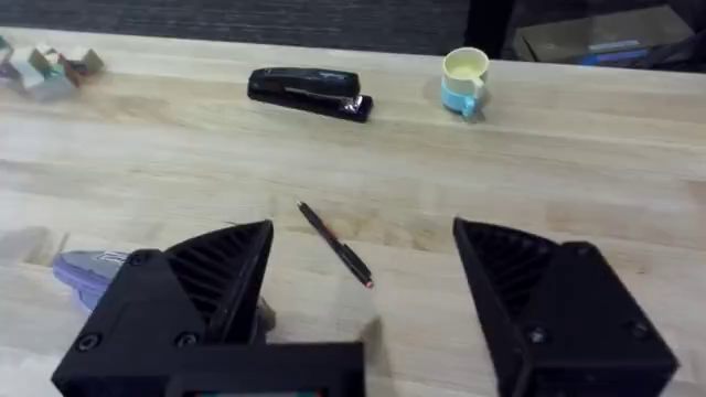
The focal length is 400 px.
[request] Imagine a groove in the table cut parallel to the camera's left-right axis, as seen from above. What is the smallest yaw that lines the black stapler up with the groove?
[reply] 17°
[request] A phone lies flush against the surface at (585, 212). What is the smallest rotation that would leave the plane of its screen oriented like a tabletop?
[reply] 0°
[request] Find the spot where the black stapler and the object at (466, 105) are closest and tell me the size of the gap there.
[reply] 0.095 m
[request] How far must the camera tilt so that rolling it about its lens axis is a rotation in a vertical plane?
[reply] 61°
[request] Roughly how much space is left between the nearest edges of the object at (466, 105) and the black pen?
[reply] 0.225 m
